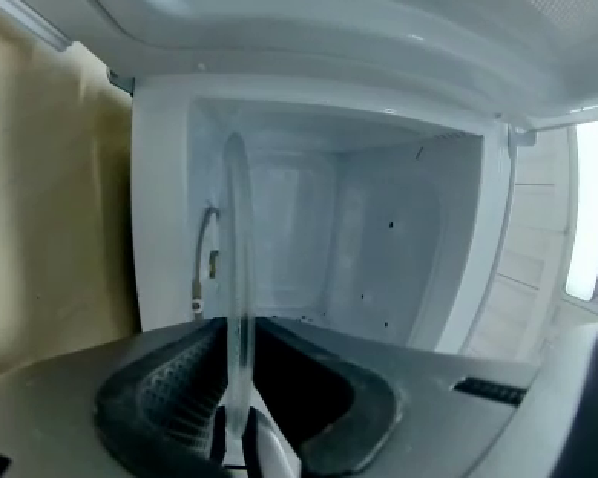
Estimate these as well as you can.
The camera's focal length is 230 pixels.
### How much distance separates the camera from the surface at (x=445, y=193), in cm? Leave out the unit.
15.7

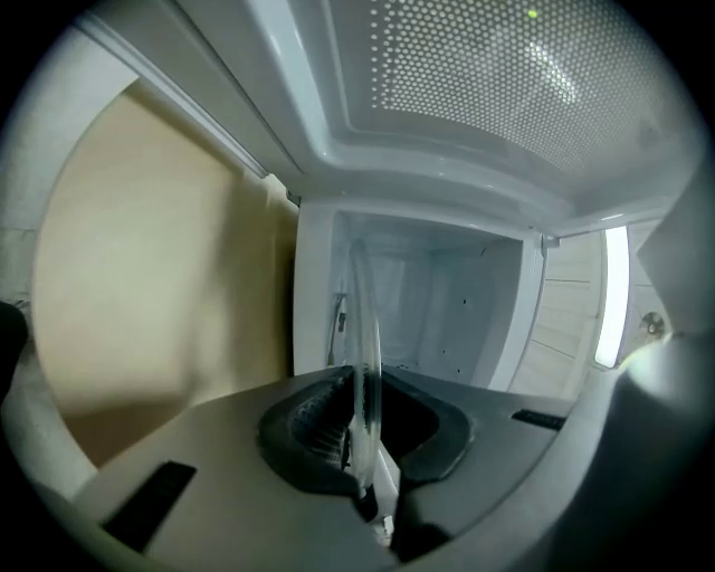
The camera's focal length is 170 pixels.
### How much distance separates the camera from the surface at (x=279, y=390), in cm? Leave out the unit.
7.1

